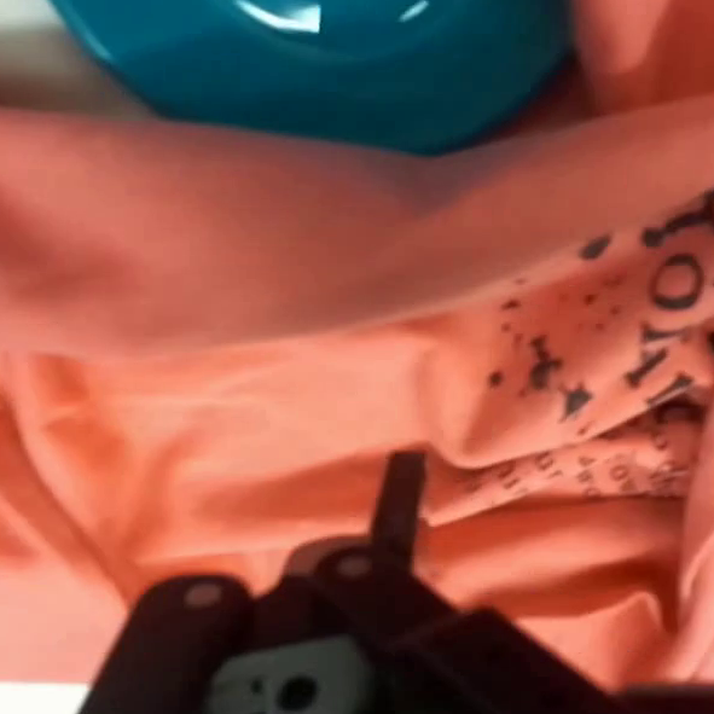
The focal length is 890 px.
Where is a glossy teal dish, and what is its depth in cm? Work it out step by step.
Pixel: (378, 41)
Endpoints: (86, 45), (569, 45)
Size in pixels = 569 − 86 = 483 px
Actual size ≈ 8.5 cm
Distance = focal length × actual size / size in pixels = 890 × 8.5 / 483 = 15.7 cm
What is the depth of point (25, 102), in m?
0.167
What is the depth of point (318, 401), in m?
0.195
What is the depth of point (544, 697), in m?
0.086
